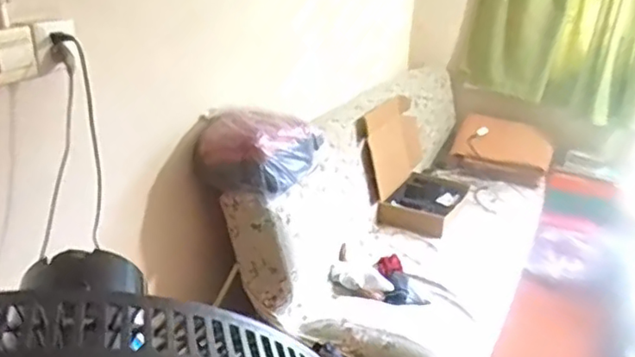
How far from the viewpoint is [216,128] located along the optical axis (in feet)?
5.27

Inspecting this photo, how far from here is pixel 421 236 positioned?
2309 mm

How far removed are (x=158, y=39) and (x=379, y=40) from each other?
1.16 m

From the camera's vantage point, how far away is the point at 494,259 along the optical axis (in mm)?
2547

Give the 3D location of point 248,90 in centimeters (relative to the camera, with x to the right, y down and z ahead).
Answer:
(-23.0, -29.3, 201.8)

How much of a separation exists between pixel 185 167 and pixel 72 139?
516 mm

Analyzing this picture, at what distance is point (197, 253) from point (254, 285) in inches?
8.32

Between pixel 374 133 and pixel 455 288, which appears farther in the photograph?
pixel 374 133

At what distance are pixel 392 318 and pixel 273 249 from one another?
48.6cm

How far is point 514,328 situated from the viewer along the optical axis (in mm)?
2283

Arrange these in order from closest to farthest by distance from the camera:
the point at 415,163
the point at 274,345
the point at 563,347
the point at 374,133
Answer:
the point at 274,345 → the point at 563,347 → the point at 374,133 → the point at 415,163

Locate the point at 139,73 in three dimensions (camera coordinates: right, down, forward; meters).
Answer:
(-0.519, -0.306, 1.758)

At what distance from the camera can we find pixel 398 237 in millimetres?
2338

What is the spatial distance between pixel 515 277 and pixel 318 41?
131.4cm

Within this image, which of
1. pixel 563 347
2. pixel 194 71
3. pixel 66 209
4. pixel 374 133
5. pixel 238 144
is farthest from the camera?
pixel 374 133

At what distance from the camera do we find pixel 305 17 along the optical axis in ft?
6.33

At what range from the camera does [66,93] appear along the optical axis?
3.659 feet

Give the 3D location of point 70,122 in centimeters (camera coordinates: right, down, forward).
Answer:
(-46.1, -10.5, 112.6)

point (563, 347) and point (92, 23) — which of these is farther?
point (563, 347)

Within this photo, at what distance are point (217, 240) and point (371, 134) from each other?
3.157ft

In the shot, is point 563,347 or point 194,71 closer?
point 194,71

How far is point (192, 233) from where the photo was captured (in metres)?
1.74

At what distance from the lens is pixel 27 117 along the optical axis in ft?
3.53
